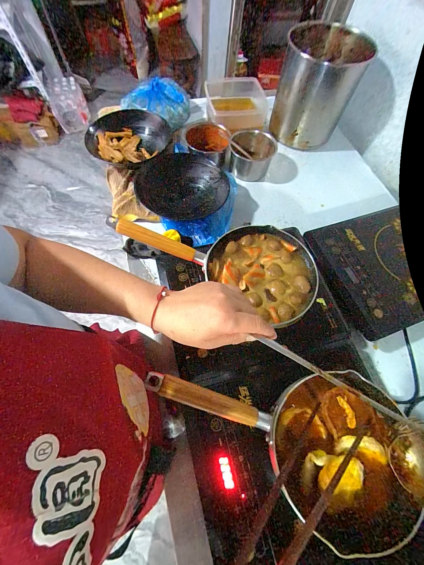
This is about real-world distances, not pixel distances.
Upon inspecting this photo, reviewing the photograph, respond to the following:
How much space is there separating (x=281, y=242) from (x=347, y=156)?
0.57 m

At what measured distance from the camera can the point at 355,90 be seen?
664 mm

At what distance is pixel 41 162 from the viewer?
2.18m

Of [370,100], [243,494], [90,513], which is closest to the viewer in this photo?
[90,513]

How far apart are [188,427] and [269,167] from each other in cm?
67.6

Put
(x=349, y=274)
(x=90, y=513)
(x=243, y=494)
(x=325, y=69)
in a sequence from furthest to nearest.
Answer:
(x=325, y=69), (x=349, y=274), (x=243, y=494), (x=90, y=513)

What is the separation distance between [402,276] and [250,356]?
0.39m

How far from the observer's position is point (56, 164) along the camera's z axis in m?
2.12

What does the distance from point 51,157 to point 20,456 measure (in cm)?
276.4

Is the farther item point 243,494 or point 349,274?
point 349,274

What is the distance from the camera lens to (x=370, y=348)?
0.50m

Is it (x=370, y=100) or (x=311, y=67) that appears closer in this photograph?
(x=311, y=67)

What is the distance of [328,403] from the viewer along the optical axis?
1.204 ft

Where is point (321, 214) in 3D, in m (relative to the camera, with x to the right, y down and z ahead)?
(0.310, -0.192, 0.667)

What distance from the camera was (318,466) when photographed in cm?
33.2

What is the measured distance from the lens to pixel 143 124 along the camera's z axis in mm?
730

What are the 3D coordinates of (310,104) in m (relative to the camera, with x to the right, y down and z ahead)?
(0.275, -0.499, 0.659)

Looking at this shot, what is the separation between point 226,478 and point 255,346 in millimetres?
204

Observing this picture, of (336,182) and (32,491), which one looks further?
(336,182)

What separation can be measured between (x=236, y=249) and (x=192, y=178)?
0.31 metres

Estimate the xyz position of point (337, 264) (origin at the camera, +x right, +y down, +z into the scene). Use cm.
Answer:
(27.9, -4.1, 52.3)

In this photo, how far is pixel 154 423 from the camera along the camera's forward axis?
0.41 m

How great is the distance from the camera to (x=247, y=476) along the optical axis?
1.165 feet
